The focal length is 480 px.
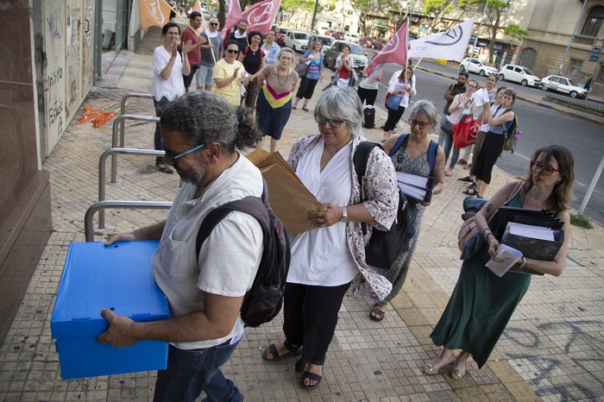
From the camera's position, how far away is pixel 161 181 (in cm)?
575

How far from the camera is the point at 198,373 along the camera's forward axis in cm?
196

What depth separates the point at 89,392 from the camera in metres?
2.67

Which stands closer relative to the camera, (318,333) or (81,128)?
(318,333)

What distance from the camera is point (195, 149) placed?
5.53ft

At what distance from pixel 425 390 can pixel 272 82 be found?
4.69m

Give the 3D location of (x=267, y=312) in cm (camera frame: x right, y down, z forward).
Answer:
(-14, 44, 187)

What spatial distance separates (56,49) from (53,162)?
1.64m

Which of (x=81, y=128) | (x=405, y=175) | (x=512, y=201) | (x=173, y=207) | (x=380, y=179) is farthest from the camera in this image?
(x=81, y=128)

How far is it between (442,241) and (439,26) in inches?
2347

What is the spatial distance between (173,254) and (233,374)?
159cm

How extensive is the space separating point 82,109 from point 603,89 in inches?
1599

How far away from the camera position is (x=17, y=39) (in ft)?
11.3

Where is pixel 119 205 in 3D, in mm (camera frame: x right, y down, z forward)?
(-1136, 30, 2965)

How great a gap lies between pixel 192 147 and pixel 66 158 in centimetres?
501

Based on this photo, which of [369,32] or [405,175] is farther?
[369,32]

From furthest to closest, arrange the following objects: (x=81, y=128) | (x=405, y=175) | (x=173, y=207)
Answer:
(x=81, y=128) > (x=405, y=175) > (x=173, y=207)

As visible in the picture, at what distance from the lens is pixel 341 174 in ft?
8.80

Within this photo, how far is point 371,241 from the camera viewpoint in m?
2.89

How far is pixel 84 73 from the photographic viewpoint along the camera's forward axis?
8.81 meters

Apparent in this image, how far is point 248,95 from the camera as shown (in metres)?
8.81

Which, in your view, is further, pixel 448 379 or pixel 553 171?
pixel 448 379

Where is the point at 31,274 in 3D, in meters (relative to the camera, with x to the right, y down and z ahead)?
(-1.97, 0.54, 3.47)
